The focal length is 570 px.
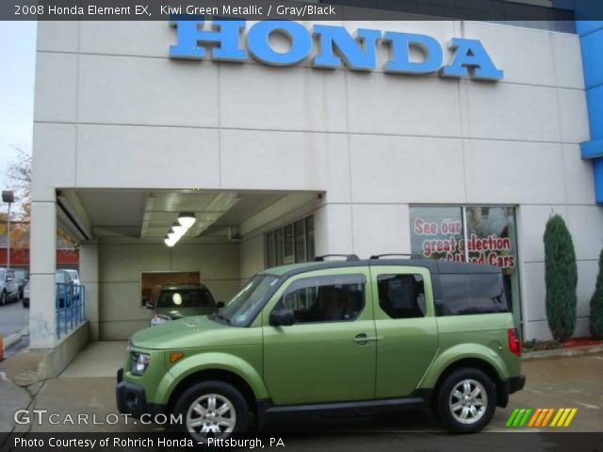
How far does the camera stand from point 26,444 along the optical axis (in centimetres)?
598

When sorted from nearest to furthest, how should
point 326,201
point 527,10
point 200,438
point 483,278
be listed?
point 200,438 → point 483,278 → point 326,201 → point 527,10

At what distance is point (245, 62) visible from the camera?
1059 centimetres

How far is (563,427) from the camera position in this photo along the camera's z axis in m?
6.75

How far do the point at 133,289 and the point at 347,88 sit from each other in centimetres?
1106

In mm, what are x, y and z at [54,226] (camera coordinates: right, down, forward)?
(-4115, 8, 9531)

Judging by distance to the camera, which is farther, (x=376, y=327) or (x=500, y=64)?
(x=500, y=64)

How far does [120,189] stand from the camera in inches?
395

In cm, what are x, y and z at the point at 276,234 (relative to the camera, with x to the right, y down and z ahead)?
(-66, 24, 1522)

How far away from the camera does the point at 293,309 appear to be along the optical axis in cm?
620

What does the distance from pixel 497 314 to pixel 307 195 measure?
5174mm

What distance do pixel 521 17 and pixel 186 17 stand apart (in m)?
7.95

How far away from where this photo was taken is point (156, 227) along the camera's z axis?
53.7ft

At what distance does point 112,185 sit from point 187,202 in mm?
2576

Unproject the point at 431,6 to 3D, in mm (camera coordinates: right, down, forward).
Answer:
(3016, -5085, 13242)

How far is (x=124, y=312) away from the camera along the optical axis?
60.3 feet

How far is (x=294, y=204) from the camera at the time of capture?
39.5 feet

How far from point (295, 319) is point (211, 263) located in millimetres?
14092

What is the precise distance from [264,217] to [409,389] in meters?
8.93

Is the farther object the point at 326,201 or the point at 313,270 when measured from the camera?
the point at 326,201

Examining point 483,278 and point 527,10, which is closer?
point 483,278

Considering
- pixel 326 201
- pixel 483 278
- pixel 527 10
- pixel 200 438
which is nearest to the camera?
pixel 200 438

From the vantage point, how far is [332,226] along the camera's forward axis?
1068 cm
